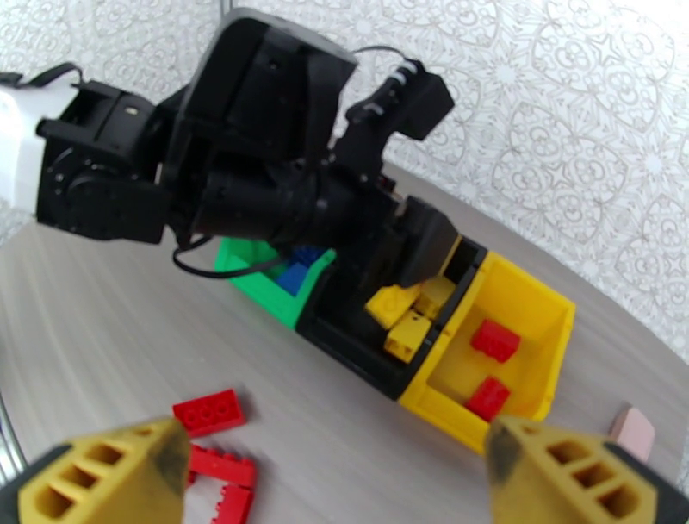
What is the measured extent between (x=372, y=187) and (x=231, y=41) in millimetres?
131

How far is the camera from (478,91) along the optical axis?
44.5 cm

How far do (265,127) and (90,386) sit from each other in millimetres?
348

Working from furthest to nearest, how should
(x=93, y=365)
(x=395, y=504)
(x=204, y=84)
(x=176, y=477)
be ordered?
1. (x=93, y=365)
2. (x=395, y=504)
3. (x=204, y=84)
4. (x=176, y=477)

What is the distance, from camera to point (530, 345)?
14.84 inches

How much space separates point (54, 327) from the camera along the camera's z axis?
1.106 feet

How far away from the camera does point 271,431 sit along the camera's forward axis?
1.002 ft

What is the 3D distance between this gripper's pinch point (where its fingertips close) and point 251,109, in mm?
131

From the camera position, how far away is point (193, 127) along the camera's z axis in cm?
13.7

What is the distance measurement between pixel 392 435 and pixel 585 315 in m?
0.326

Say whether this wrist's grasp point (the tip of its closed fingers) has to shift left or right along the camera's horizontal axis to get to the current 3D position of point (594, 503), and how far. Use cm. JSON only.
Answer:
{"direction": "right", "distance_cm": 4.6}

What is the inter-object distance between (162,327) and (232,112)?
30.3 centimetres

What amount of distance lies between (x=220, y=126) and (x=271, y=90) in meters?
0.028

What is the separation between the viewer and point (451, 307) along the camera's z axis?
1.031 ft

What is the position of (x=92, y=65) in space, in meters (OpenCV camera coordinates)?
(-0.484, -0.387, 0.471)

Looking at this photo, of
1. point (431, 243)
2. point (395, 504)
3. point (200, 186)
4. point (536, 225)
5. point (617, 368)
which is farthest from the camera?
point (536, 225)

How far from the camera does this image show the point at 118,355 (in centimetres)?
33.3

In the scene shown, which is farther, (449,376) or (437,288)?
(437,288)

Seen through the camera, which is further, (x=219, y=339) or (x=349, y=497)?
(x=219, y=339)

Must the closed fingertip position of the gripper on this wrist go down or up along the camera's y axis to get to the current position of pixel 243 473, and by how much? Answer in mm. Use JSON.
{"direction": "down", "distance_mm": 121}

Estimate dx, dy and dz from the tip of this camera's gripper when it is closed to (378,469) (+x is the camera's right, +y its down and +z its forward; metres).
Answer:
(0.031, 0.136, 0.198)

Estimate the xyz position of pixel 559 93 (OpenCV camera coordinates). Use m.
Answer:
(0.288, -0.227, 0.363)

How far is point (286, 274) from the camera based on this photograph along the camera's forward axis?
0.383 m

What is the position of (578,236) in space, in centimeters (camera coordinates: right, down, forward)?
(36.3, -4.5, 46.0)

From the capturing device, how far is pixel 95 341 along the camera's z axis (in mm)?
338

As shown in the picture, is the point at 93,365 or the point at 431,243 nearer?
the point at 431,243

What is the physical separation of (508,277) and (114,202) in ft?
1.182
